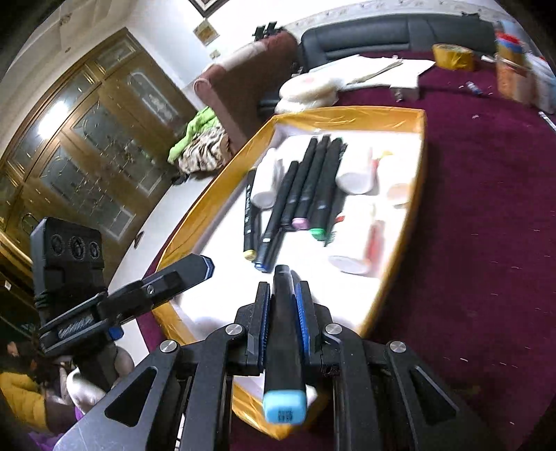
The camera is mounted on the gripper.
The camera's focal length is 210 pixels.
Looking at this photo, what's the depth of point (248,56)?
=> 102.6 cm.
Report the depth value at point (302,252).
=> 18.6 cm.
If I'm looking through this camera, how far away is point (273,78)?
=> 123.0 cm.
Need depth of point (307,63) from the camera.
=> 118.4 cm.
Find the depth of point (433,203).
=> 15.1 cm.
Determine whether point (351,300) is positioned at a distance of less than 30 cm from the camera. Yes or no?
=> Yes.
